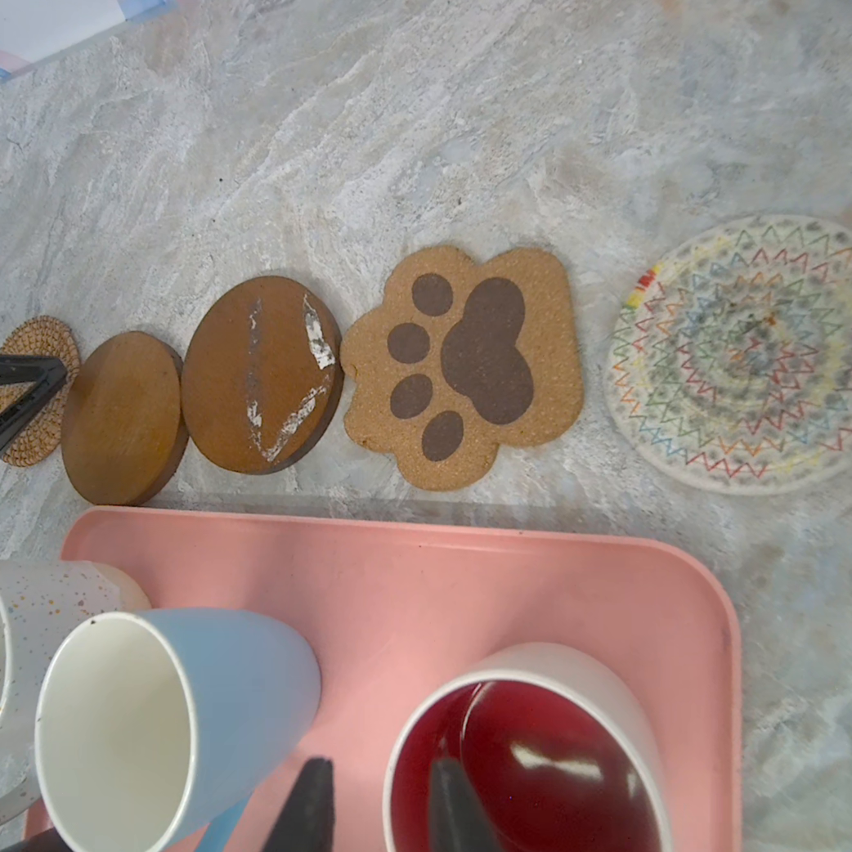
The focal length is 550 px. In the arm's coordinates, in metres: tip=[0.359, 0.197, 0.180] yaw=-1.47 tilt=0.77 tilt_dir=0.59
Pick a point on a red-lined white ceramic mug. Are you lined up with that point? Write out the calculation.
Red-lined white ceramic mug: pixel (537, 800)
Where the gripper would land if lowered straight down: (545, 672)
Error right in the picture ≈ -0.005 m
Error up in the picture ≈ -0.047 m
Picture right, in the arm's axes = (cos(yaw), sin(yaw)) = (cos(-1.47), sin(-1.47)) = (0.101, -0.995)
Picture up, in the arm's axes = (-sin(yaw), cos(yaw)) = (0.995, 0.101)
Move = error right · picture right + error up · picture up = -0.005 · (0.101, -0.995) + (-0.047) · (0.995, 0.101) = (-0.047, 0.000) m
Goal = tip + move = (0.359, 0.197) + (-0.047, 0.000) = (0.312, 0.197) m
Length of the move = √((-0.047)² + 0.000²) = 0.047 m
Lined up (within 0.02 m)? 0.047 ≥ 0.02, so no
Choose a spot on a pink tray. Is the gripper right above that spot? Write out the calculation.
Pink tray: pixel (401, 579)
Where the gripper would land if lowered straight down: (545, 672)
Error right in the picture ≈ -0.068 m
Error up in the picture ≈ 0.038 m
Picture right, in the arm's axes = (cos(yaw), sin(yaw)) = (cos(-1.47), sin(-1.47)) = (0.101, -0.995)
Picture up, in the arm's axes = (-sin(yaw), cos(yaw)) = (0.995, 0.101)
Move = error right · picture right + error up · picture up = -0.068 · (0.101, -0.995) + 0.038 · (0.995, 0.101) = (0.031, 0.071) m
Goal = tip + move = (0.359, 0.197) + (0.031, 0.071) = (0.390, 0.268) m
Length of the move = √(0.031² + 0.071²) = 0.077 m
Lined up (within 0.02 m)? 0.077 ≥ 0.02, so no
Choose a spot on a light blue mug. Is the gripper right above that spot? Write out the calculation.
Light blue mug: pixel (231, 664)
Where the gripper would land if lowered straight down: (545, 672)
Error right in the picture ≈ -0.108 m
Error up in the picture ≈ 0.005 m
Picture right, in the arm's axes = (cos(yaw), sin(yaw)) = (cos(-1.47), sin(-1.47)) = (0.101, -0.995)
Picture up, in the arm's axes = (-sin(yaw), cos(yaw)) = (0.995, 0.101)
Move = error right · picture right + error up · picture up = -0.108 · (0.101, -0.995) + 0.005 · (0.995, 0.101) = (-0.006, 0.108) m
Goal = tip + move = (0.359, 0.197) + (-0.006, 0.108) = (0.353, 0.305) m
Length of the move = √((-0.006)² + 0.108²) = 0.108 m
Lined up (within 0.02 m)? 0.108 ≥ 0.02, so no
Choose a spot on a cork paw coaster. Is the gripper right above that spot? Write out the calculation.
Cork paw coaster: pixel (465, 364)
Where the gripper would land if lowered straight down: (545, 672)
Error right in the picture ≈ -0.032 m
Error up in the picture ≈ 0.137 m
Picture right, in the arm's axes = (cos(yaw), sin(yaw)) = (cos(-1.47), sin(-1.47)) = (0.101, -0.995)
Picture up, in the arm's axes = (-sin(yaw), cos(yaw)) = (0.995, 0.101)
Move = error right · picture right + error up · picture up = -0.032 · (0.101, -0.995) + 0.137 · (0.995, 0.101) = (0.133, 0.046) m
Goal = tip + move = (0.359, 0.197) + (0.133, 0.046) = (0.492, 0.243) m
Length of the move = √(0.133² + 0.046²) = 0.141 m
Lined up (within 0.02 m)? 0.141 ≥ 0.02, so no
